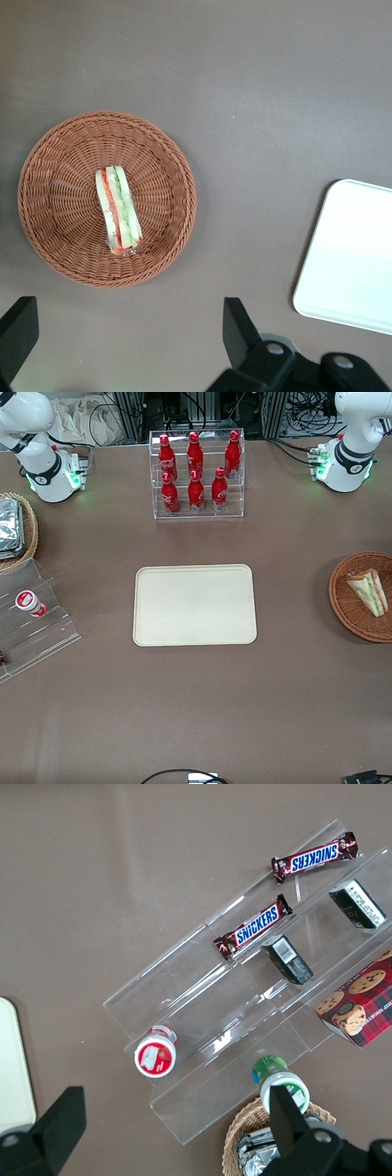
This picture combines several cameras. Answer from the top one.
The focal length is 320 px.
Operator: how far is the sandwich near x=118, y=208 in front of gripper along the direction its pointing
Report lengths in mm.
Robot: Looking down the gripper's axis, the fingertips are behind the sandwich near x=118, y=208 by 341 mm.
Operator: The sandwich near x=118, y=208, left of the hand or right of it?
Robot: The sandwich near x=118, y=208 is positioned to the gripper's left.
